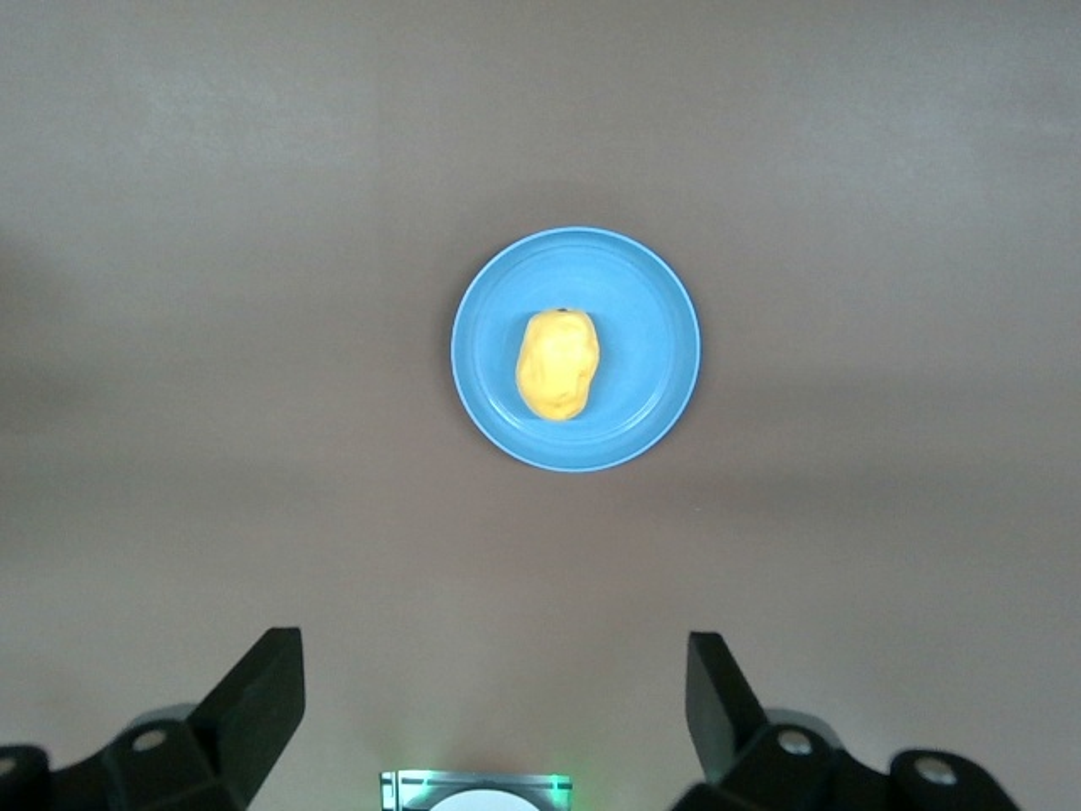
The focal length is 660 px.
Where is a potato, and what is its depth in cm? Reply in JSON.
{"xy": [558, 364], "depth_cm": 50.5}
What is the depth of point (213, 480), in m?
0.577
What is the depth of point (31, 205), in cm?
51.3
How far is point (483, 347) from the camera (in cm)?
54.0
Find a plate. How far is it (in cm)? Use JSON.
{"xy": [651, 364], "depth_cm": 54.3}
